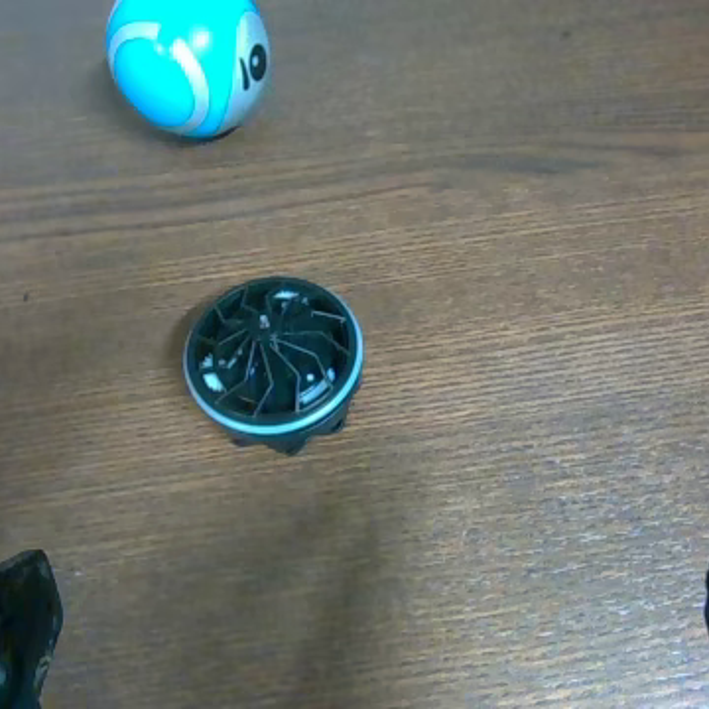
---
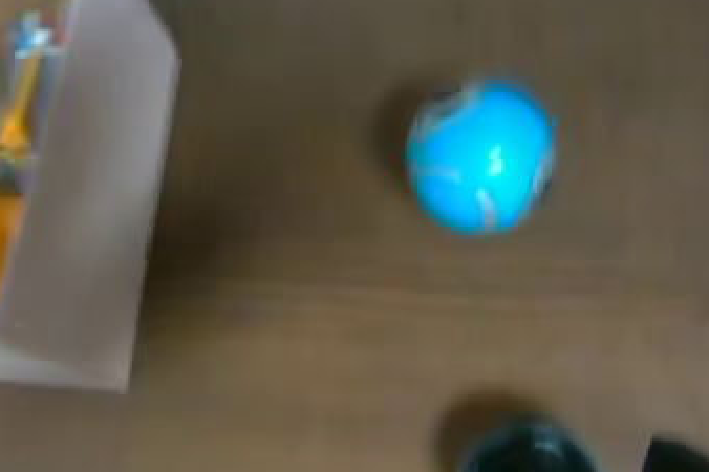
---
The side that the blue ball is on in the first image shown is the left.
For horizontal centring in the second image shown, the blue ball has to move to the left.
